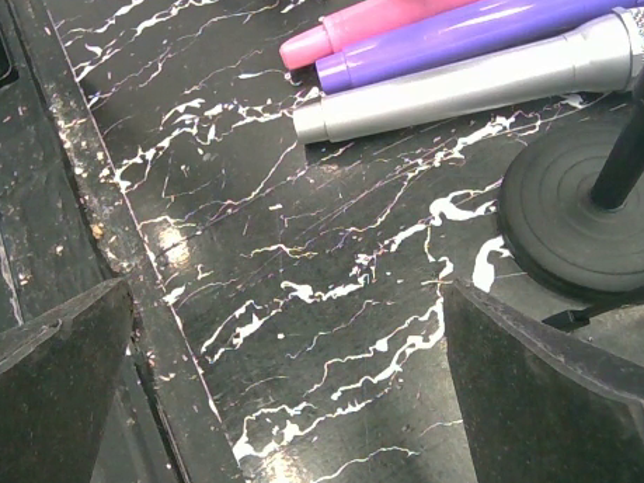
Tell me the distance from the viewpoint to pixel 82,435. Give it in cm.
Around 11.5 centimeters.
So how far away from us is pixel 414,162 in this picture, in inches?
Maybe 14.1 inches.
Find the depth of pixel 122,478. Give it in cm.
Approximately 31.7 centimeters.
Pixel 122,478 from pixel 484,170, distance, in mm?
Best guess: 285 millimeters.
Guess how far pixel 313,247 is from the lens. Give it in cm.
Looks like 34.9 centimeters.
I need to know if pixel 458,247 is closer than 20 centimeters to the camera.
no
